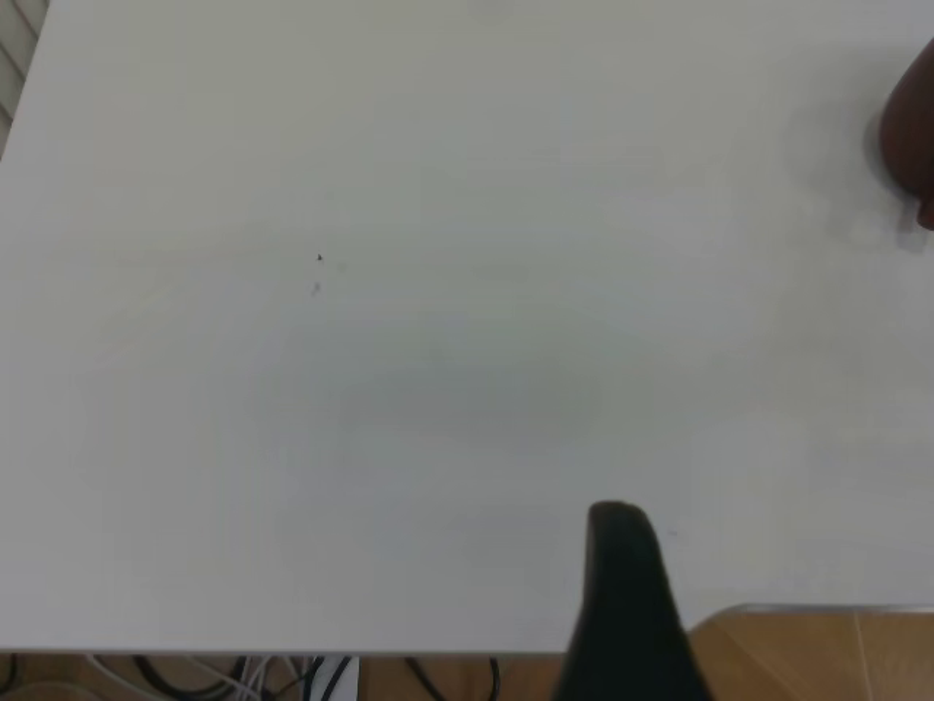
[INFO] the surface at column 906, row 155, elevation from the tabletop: 26 millimeters
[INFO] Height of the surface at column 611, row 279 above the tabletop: 0 millimeters
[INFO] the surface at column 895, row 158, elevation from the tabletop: 17 millimeters
